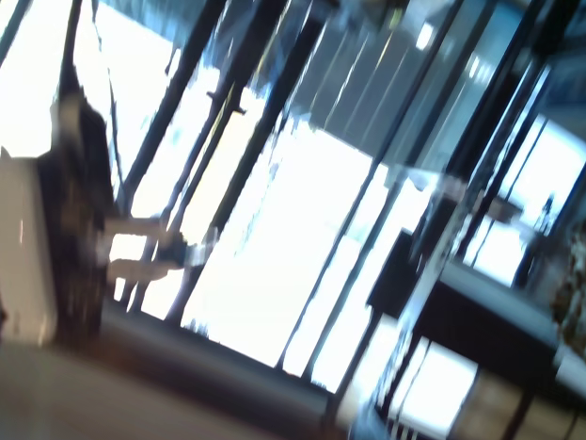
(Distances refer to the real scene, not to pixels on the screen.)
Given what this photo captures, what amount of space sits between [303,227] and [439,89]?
2.999 feet

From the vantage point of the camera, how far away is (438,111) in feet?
8.798

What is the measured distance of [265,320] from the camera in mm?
2652

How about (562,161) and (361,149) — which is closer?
(562,161)

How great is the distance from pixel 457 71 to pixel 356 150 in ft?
1.917

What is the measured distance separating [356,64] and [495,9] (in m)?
0.696

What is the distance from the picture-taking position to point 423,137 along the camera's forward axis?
8.812 ft

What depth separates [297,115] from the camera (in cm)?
261.3

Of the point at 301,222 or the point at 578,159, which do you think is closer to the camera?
the point at 578,159

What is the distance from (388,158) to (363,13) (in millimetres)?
779

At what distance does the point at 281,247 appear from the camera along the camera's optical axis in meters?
2.670

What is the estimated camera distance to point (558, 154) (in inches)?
88.35

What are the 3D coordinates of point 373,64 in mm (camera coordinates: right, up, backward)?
(383, 735, -2731)

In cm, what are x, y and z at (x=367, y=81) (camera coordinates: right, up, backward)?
(35.8, 66.6, -277.1)

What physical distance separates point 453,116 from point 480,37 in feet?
1.367

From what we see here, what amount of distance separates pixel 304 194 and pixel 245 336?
0.708m

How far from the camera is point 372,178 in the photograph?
8.725 feet

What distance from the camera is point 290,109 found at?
2.572m

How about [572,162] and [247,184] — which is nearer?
[572,162]

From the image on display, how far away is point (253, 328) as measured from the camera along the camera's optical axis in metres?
2.614

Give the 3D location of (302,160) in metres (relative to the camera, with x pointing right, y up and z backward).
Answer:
(0.043, 0.274, -2.643)
